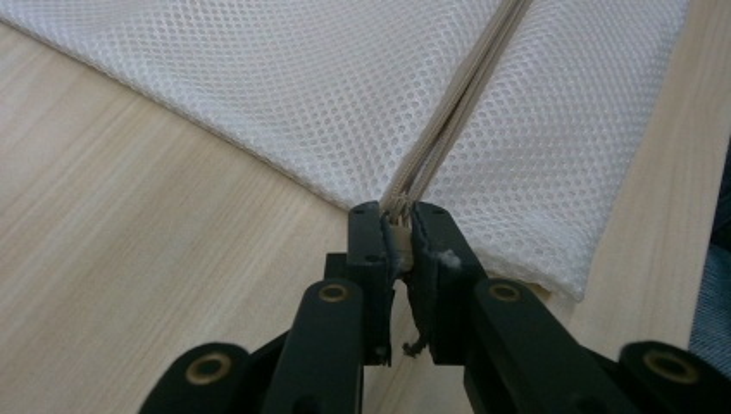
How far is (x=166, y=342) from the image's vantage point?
0.439ft

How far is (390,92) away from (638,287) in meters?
0.133

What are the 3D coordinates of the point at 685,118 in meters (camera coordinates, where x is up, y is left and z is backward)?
(0.044, -0.156, -0.181)

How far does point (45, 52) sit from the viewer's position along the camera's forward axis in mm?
180

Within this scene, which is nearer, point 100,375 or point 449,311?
point 449,311

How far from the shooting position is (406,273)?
94mm

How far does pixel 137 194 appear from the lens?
0.152m

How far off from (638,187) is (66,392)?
0.239 meters

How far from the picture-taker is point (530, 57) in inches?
6.78

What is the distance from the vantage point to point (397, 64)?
0.596ft

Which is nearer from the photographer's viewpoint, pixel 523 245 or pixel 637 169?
pixel 523 245

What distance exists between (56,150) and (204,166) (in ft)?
0.213

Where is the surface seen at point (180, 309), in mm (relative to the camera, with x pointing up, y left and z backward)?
(-38, 68, -137)

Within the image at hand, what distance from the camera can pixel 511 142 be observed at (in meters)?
0.159

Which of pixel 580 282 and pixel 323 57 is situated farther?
pixel 323 57

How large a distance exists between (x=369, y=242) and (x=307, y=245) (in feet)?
0.227

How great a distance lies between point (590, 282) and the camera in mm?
151

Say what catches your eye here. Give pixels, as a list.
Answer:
- white mesh laundry bag [302,95]
- beige zip strip [457,104]
